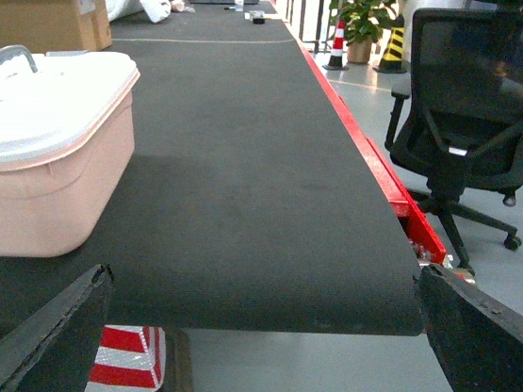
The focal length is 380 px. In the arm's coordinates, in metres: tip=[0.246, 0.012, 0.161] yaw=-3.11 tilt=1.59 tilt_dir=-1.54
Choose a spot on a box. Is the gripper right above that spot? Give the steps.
Box: at (24, 182)
Going straight down, the gripper lands: below the image
Gap right in the image ≈ -0.200 m
Gap up in the image ≈ 0.233 m
Image right, in the arm's axes = (cos(yaw), sin(yaw)) = (cos(-3.11), sin(-3.11)) = (-1.000, -0.032)
Image up, in the arm's axes = (-sin(yaw), cos(yaw)) = (0.032, -1.000)
Move = gap right × image right + gap up × image up = -0.200 × (-1.000, -0.032) + 0.233 × (0.032, -1.000) = (0.207, -0.227) m
New position = tip + move = (0.246, 0.012) + (0.207, -0.227) = (0.453, -0.215) m
Length of the move = √(0.207² + (-0.227)²) = 0.307 m
Lined up (within 0.02 m)? 0.307 ≥ 0.02, so no
